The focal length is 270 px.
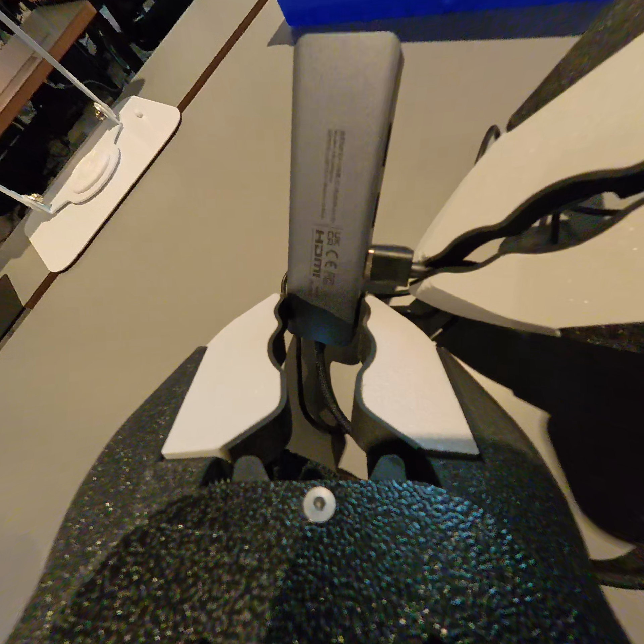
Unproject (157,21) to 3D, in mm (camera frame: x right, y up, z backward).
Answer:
(-871, 1589, -1428)

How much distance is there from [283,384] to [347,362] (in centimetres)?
7.4

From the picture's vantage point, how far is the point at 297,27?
0.270 metres

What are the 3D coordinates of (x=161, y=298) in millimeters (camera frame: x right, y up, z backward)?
(-131, 20, -221)

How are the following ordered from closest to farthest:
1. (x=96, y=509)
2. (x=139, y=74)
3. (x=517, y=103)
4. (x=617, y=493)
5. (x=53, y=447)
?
(x=96, y=509) < (x=617, y=493) < (x=517, y=103) < (x=53, y=447) < (x=139, y=74)

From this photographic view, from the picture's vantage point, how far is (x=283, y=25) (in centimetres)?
28.1

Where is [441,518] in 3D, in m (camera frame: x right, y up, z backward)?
(0.022, -0.035, -0.049)

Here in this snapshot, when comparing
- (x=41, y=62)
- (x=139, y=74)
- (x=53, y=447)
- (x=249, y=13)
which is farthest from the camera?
(x=41, y=62)

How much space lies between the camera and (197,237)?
0.228 metres

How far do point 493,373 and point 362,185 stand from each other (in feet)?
0.328

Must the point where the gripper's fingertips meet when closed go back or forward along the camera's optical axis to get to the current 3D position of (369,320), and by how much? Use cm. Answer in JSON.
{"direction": "back", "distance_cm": 3.8}

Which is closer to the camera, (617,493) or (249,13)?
(617,493)

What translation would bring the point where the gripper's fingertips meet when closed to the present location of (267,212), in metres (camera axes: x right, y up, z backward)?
(-0.041, 0.074, -0.063)

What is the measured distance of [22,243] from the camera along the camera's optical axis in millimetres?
349

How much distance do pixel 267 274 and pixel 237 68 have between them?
26.2cm

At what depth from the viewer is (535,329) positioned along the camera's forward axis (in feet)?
0.261

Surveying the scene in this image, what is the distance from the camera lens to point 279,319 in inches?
4.26

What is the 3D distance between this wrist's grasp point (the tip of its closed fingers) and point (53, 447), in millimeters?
246

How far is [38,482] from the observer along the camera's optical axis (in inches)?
8.11

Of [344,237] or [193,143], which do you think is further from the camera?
[193,143]

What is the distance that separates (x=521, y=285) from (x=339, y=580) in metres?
0.084

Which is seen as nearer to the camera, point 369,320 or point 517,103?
point 369,320

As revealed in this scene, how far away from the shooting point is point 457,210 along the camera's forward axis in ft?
0.297

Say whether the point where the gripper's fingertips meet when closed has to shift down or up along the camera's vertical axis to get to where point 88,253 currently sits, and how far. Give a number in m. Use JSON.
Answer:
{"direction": "up", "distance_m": 0.062}

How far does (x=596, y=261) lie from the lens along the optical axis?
67 millimetres

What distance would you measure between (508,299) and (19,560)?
33.8 cm

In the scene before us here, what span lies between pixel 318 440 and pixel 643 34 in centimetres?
16.5
